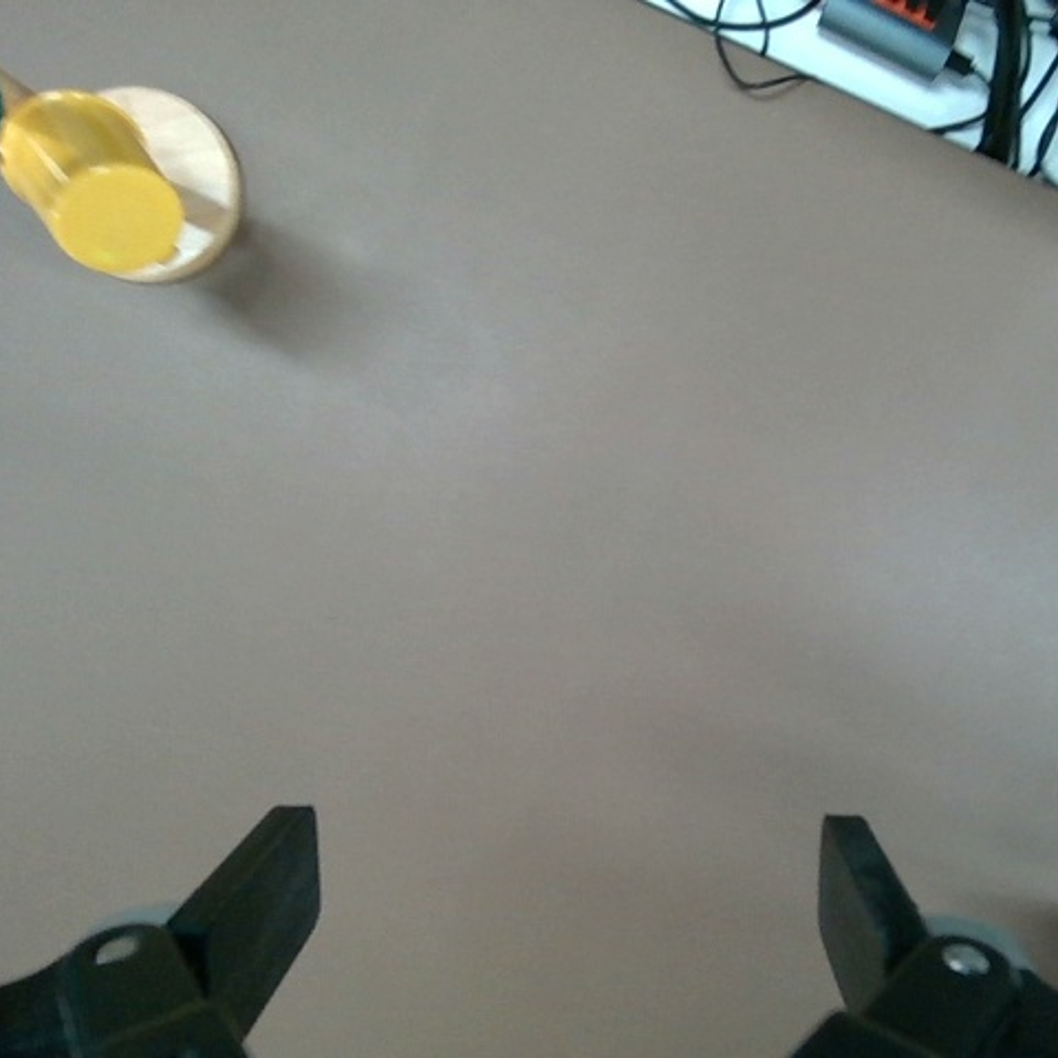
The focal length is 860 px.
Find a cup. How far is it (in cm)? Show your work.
Position in the image: (76, 159)
Opposite edges: (39, 214), (144, 150)
Size in pixels = sqrt((144 - 39)^2 + (214 - 150)^2) = 123 px
True size ≈ 6.5 cm
Depth = focal length * true size / size in pixels = 860 * 6.5 / 123 = 45.4 cm
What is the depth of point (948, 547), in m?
0.639
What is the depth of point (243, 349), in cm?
60.8
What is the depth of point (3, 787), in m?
0.623
